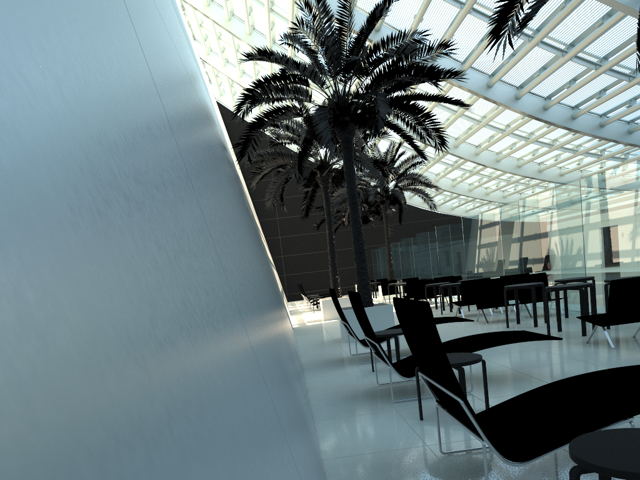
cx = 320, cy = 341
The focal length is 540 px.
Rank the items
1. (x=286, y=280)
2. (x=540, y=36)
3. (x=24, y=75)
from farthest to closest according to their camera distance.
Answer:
(x=286, y=280) > (x=540, y=36) > (x=24, y=75)

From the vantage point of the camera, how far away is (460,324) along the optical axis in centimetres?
1161

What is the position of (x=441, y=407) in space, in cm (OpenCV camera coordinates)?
(81, 45, 365)

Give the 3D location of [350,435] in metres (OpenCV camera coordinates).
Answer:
(0.26, 0.79, 4.57)

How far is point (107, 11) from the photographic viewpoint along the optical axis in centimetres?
129

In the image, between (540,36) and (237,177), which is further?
(540,36)

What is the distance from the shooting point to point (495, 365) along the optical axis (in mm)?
6815

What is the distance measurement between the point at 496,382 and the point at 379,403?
1.36 metres

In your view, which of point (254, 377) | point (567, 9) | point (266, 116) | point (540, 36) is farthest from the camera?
point (540, 36)

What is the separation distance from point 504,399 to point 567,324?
542 cm

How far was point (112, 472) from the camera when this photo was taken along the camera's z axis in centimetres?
43

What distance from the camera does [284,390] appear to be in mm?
2745

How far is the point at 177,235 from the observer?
44.8 inches

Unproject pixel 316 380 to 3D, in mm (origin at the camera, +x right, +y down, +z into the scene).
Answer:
(-45, 521, 7184)

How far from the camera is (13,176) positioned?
440 millimetres

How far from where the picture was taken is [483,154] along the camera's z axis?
23022 mm

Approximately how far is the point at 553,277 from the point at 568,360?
6391 millimetres

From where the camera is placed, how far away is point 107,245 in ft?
2.06

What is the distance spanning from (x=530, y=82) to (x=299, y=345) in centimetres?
1162

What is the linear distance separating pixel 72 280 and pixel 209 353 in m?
0.55

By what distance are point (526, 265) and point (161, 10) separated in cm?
1142

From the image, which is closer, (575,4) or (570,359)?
(570,359)
